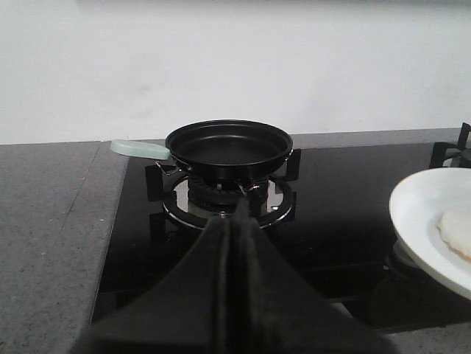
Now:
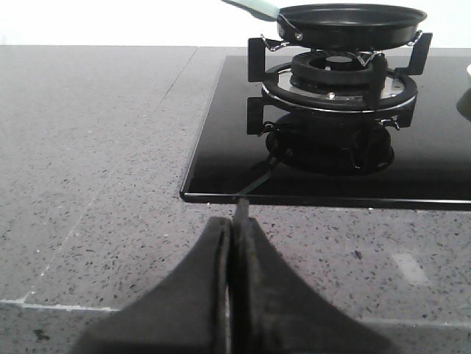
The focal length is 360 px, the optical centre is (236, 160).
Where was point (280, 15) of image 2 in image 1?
[171, 155]
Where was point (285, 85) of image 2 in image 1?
[183, 202]
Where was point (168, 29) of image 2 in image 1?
[68, 128]
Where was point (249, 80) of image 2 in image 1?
[149, 200]
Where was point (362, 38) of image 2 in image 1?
[241, 175]
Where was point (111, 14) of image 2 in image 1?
[4, 117]
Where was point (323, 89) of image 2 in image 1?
[216, 207]
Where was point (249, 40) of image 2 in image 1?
[146, 167]
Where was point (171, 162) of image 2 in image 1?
[70, 322]
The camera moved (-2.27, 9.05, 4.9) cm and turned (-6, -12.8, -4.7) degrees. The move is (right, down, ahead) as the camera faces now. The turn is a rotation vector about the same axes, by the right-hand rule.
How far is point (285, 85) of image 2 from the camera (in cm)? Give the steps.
In image 1: (183, 202)
Lens distortion: small
With the camera's turn undone = (183, 202) rotated by (6, 12.8, 4.7) degrees = (262, 163)
Parallax in y = 163 - 85 = 78 px
Pixels from centre = 163 - 160 = 3 px
Depth = (focal length · move down - pixels from centre · move ahead) / parallax = (360 · 9.05 - 3 · 4.9) / 78 = (3258 - 14.7) / 78 = 3243.3 / 78 = 41.6 cm
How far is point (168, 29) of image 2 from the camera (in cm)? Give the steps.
In image 1: (68, 128)
Lens distortion: small
With the camera's turn undone = (68, 128) rotated by (6, 12.8, 4.7) degrees = (161, 83)
Parallax in y = 83 - 29 = 54 px
Pixels from centre = 83 - 160 = -77 px
Depth = (focal length · move down - pixels from centre · move ahead) / parallax = (360 · 9.05 - (-77) · 4.9) / 54 = (3258 - (-377.3)) / 54 = 3635.3 / 54 = 67.3 cm
